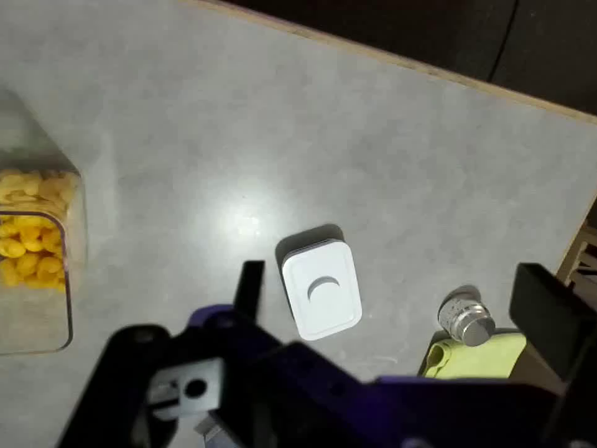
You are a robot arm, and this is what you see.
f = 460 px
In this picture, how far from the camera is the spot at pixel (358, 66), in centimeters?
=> 58.5
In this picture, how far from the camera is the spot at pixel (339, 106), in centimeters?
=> 60.1
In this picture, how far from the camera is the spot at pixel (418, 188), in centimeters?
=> 68.3
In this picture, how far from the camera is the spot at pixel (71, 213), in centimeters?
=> 50.9
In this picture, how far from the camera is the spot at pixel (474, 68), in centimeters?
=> 151.0
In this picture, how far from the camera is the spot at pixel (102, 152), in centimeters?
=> 55.3
